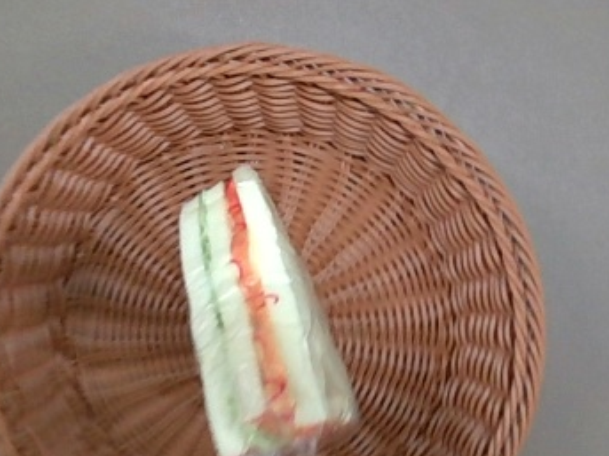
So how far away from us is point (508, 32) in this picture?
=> about 0.388 m
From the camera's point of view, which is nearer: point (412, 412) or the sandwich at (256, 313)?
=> the sandwich at (256, 313)
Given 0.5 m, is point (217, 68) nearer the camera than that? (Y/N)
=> Y
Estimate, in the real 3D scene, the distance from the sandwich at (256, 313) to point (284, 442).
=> about 0.058 m
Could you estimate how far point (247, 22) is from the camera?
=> about 0.389 m
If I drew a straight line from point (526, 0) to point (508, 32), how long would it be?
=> about 0.019 m
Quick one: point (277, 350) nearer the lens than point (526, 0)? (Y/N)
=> Y
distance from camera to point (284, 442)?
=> about 0.269 m
